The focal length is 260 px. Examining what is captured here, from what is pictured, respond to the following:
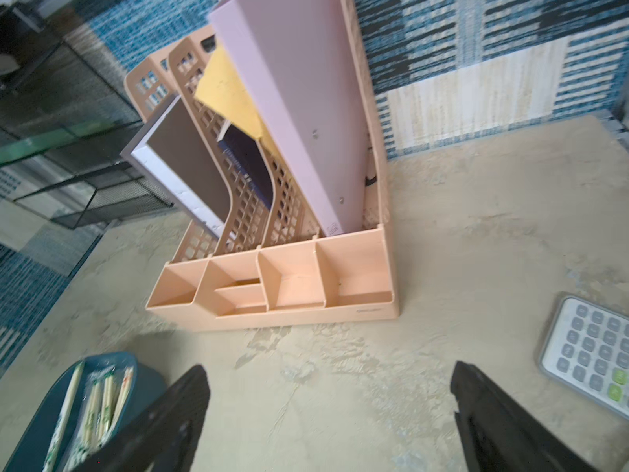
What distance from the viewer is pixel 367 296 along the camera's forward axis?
353mm

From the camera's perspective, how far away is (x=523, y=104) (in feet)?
1.364

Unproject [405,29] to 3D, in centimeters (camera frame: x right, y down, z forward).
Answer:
(13.4, -28.3, 38.0)

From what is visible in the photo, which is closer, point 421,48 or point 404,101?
point 421,48

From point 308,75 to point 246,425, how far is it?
0.368 m

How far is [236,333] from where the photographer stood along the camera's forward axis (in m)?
0.415

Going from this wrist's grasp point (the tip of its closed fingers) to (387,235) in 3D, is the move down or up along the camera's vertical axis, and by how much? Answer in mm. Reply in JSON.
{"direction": "up", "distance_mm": 51}

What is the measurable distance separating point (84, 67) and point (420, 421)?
0.718m

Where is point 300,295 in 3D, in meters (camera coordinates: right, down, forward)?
(-0.018, 0.076, 0.368)

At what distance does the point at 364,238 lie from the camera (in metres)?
0.311

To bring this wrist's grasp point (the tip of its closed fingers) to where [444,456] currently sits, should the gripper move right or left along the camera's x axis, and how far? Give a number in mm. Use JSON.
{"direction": "right", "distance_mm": 115}

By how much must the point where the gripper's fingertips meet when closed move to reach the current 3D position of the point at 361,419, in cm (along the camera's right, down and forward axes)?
(4.4, 13.3, 18.8)

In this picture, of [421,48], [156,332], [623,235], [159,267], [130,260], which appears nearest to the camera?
[623,235]

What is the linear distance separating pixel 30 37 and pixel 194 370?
2.142 ft

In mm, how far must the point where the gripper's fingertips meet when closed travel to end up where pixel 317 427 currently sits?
248

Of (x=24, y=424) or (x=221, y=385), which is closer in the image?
(x=221, y=385)

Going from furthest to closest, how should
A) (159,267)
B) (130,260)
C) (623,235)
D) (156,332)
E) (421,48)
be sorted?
(130,260), (159,267), (156,332), (421,48), (623,235)

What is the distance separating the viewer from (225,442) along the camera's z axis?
0.324 metres

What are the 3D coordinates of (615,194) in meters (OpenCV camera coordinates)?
(0.380, -0.049, 0.309)

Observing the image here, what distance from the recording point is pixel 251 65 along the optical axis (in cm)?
18.6

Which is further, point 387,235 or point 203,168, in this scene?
point 203,168

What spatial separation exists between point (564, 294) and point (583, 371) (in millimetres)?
81

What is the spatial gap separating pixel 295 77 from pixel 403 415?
1.056 feet

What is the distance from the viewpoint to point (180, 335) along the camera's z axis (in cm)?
45.9

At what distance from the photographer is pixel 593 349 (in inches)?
8.97

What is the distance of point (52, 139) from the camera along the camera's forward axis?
61.5cm

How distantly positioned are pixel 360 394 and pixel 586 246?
0.309 m
